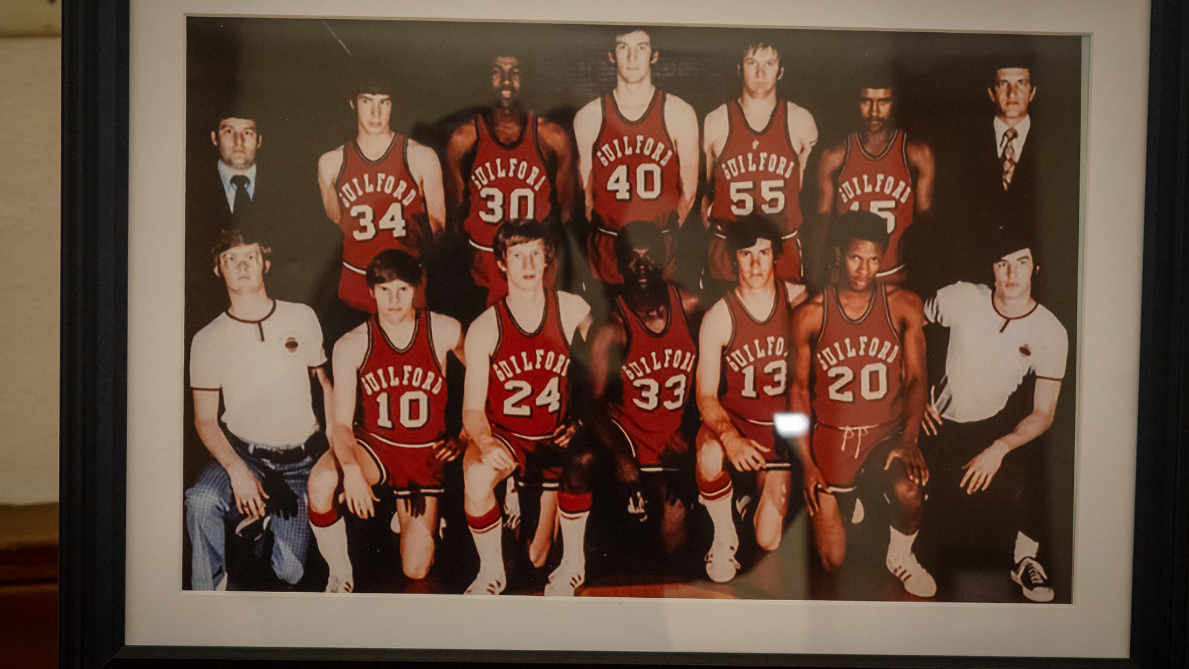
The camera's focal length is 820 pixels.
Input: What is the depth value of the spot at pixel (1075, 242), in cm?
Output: The spot at pixel (1075, 242) has a depth from the camera of 28.8 centimetres.
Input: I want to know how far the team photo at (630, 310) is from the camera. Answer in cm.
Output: In camera coordinates, the team photo at (630, 310) has a depth of 28.5 centimetres.
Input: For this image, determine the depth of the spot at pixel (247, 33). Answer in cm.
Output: The estimated depth of the spot at pixel (247, 33) from the camera is 28.3 centimetres.
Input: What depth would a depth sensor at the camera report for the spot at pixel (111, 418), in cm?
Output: The spot at pixel (111, 418) sits 28.3 centimetres from the camera.
